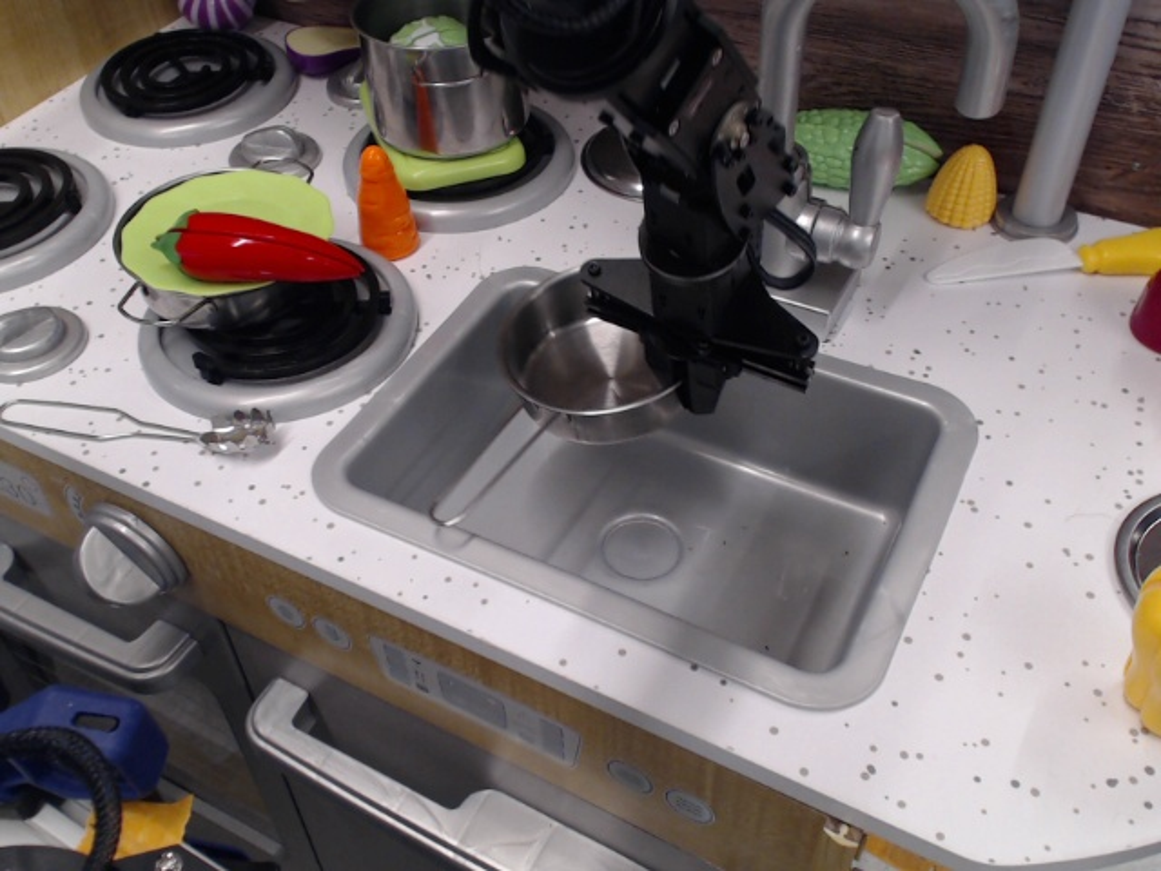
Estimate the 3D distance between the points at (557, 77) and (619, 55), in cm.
2.1
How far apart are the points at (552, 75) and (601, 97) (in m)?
0.01
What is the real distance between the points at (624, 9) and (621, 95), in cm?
2.1
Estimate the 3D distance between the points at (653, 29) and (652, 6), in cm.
0.6
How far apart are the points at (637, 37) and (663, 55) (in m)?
0.008
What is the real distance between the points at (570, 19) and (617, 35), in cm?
1.9
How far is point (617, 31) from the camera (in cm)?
25.8
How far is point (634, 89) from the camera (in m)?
0.27
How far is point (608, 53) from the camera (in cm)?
25.8
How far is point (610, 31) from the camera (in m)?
0.26
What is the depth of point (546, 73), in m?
0.28
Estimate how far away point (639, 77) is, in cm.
26.9
